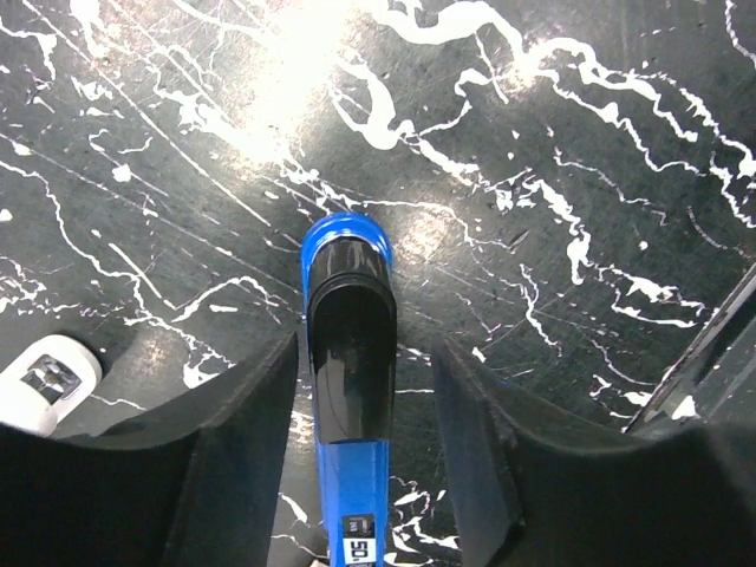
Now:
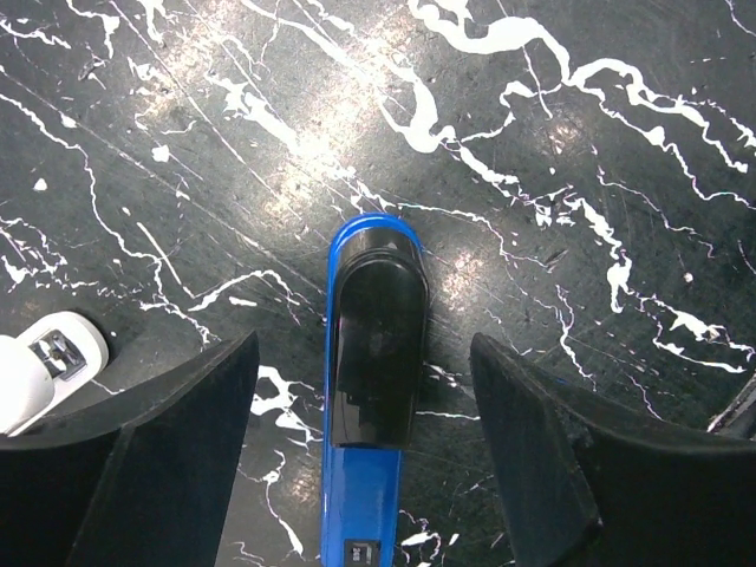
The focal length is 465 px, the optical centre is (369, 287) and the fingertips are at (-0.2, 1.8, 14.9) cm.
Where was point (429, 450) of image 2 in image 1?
[412, 423]
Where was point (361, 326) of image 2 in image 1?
[335, 344]
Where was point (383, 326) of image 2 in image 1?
[356, 342]
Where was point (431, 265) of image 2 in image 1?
[401, 257]
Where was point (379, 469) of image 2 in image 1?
[367, 457]
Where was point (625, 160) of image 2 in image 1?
[580, 139]
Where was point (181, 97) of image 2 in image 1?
[133, 114]
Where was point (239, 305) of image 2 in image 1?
[220, 312]
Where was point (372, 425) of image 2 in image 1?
[355, 425]
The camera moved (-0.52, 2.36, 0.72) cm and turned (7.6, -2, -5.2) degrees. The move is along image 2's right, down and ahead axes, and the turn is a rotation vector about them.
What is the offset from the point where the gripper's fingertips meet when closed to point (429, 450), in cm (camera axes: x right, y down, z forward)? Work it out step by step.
In image 1: (412, 423)
Lens distortion: small
Without the rotation = (412, 423) rotated by (-7.6, 2, 5.2) degrees = (415, 498)
Parallax in y = 498 - 450 = 48 px
Pixels from centre = 498 - 287 = 211 px
Depth = (focal length * move down - pixels from centre * move ahead) / parallax = (465 * 2.36 - 211 * 0.72) / 48 = (1097.4 - 151.92) / 48 = 945.48 / 48 = 19.7 cm
Right of the camera = (x - centre x) * depth / focal length = (429 - 369) * 19.7 / 465 = 2.5 cm
Down from the camera = (y - centre y) * depth / focal length = (450 - 287) * 19.7 / 465 = 6.9 cm
From the fingertips = (right, down, depth) - fingertips = (2.5, 6.9, 19.7) - (-0.2, 1.8, 14.9) = (2.7, 5.1, 4.8) cm
Between the fingers? no
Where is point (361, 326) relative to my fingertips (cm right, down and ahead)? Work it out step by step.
In image 1: (335, 344)
Lens distortion: small
Without the rotation = (335, 344) rotated by (-7.6, 2, 5.2) degrees = (343, 405)
Parallax in y = 405 - 326 = 79 px
Pixels from centre = 405 - 287 = 118 px
Depth = (focal length * move down - pixels from centre * move ahead) / parallax = (465 * 2.36 - 118 * 0.72) / 79 = (1097.4 - 84.96) / 79 = 1012.44 / 79 = 12.8 cm
Right of the camera = (x - centre x) * depth / focal length = (361 - 369) * 12.8 / 465 = -0.2 cm
Down from the camera = (y - centre y) * depth / focal length = (326 - 287) * 12.8 / 465 = 1.1 cm
From the fingertips = (right, down, depth) - fingertips = (-0.2, 1.1, 12.8) - (-0.2, 1.8, 14.9) = (0.0, -0.7, -2.1) cm
Between the fingers? no
